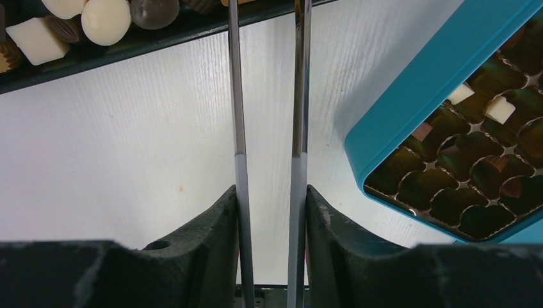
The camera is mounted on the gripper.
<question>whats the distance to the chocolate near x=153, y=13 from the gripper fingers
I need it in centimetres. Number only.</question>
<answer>14.2</answer>
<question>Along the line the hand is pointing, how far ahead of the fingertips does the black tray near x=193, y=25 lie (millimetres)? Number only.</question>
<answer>106</answer>
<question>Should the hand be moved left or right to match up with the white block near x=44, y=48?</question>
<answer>left</answer>
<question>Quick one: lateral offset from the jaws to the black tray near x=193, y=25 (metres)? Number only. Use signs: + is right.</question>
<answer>-0.054</answer>
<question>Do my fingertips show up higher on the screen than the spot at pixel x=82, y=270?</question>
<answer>yes</answer>
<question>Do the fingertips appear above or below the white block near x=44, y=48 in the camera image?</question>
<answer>below</answer>
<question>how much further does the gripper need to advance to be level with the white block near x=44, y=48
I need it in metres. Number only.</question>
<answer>0.106</answer>
